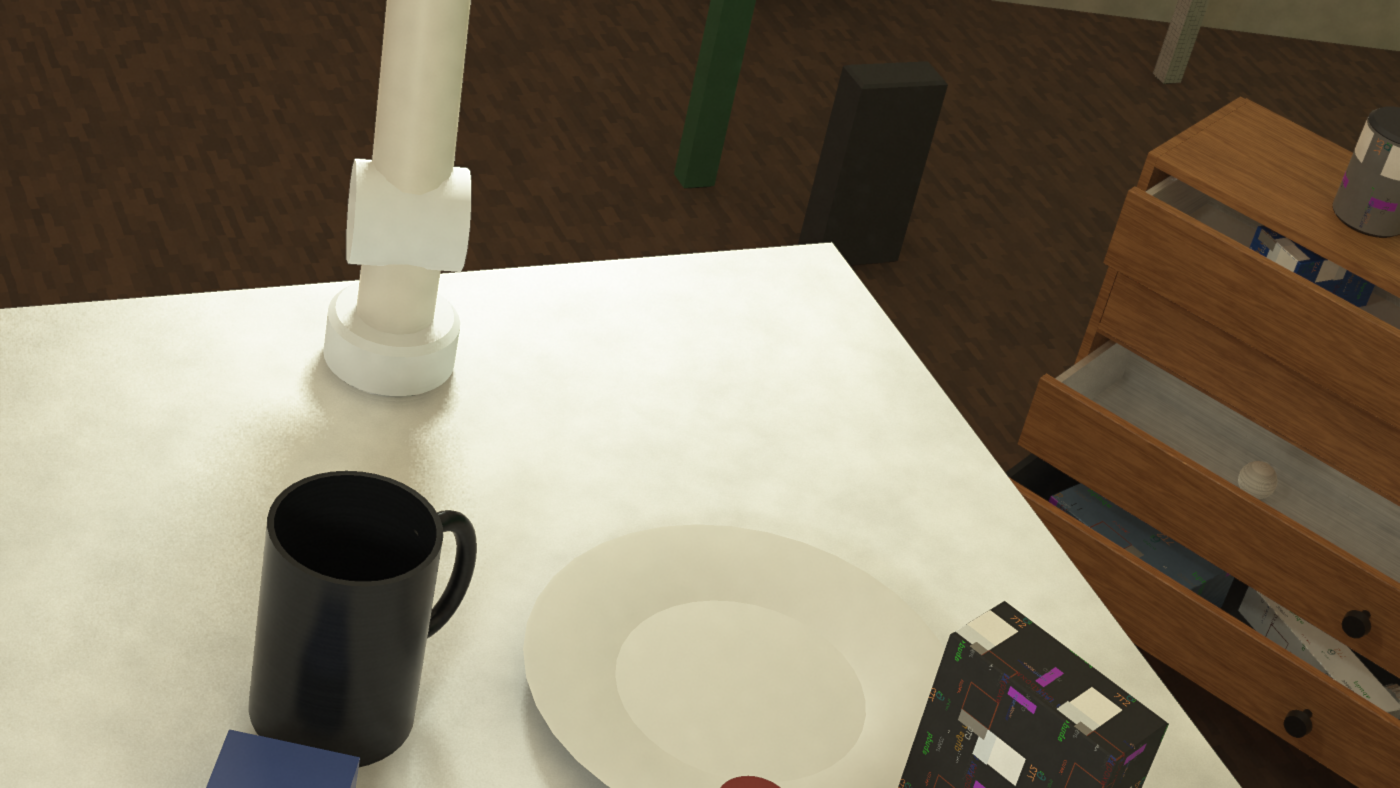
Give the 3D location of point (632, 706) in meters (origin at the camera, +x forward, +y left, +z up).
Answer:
(1.138, 0.033, -0.152)

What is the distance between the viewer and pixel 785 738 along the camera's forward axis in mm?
1140

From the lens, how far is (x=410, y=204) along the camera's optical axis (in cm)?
124.3

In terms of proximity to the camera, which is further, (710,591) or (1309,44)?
(1309,44)

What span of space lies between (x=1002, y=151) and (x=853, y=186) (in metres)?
0.485

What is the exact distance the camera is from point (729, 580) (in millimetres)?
1220

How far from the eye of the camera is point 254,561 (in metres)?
1.176

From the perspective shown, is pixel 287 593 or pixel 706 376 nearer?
pixel 287 593

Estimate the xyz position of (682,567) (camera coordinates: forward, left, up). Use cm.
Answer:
(121.7, 0.9, -9.0)

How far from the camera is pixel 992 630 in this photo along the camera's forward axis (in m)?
0.976

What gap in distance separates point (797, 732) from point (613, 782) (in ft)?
0.360

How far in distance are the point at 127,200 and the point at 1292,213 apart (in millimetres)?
1409

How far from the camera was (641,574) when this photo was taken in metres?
1.206

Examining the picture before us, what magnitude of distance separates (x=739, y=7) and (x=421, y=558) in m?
2.002

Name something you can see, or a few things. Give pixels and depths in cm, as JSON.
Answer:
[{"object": "plate", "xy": [728, 663], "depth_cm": 117.5}]

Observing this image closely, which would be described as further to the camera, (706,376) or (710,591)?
(706,376)

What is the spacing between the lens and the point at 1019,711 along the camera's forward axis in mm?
957

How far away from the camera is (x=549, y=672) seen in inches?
44.59
